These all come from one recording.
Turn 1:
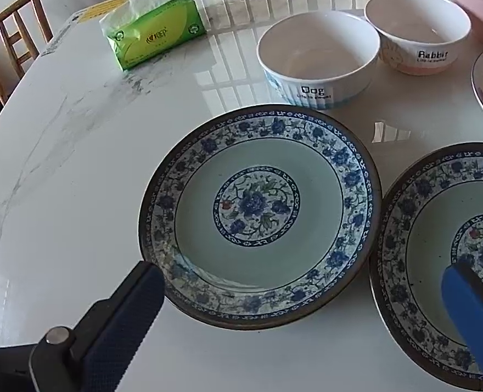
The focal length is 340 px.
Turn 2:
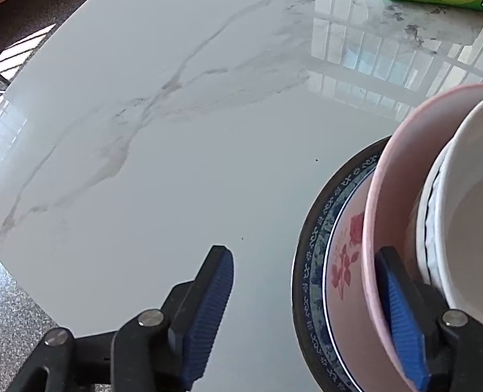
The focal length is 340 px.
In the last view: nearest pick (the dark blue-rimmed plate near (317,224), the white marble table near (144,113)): dark blue-rimmed plate
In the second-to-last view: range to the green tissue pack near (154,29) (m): 0.409
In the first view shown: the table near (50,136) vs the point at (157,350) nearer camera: point at (157,350)
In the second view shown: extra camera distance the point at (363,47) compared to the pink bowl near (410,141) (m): 0.142
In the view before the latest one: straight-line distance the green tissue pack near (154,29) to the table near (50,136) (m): 0.212
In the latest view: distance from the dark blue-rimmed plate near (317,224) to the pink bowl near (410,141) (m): 0.077
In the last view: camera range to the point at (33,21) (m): 1.359
